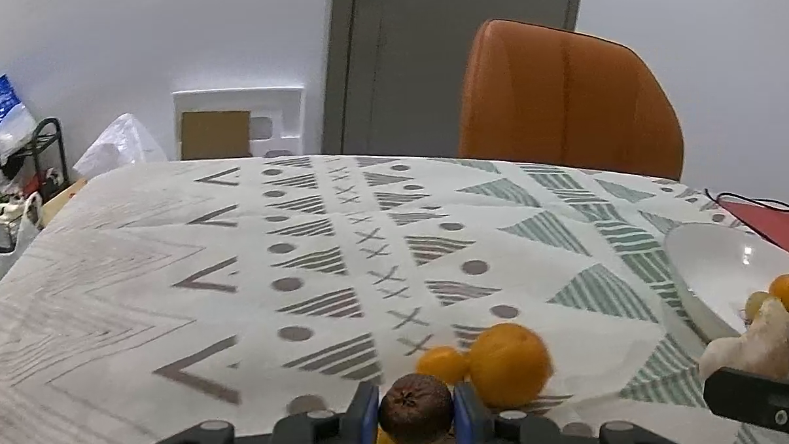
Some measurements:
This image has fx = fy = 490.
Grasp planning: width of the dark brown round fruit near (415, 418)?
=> 2.2 centimetres
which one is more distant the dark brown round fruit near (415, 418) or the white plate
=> The white plate
